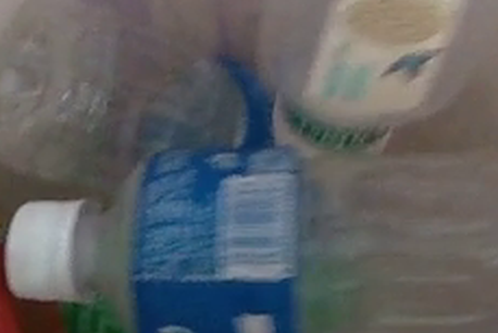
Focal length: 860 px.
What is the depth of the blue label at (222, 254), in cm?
24.8
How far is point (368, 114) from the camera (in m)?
0.25
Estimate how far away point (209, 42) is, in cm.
35.6
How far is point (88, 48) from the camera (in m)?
0.31
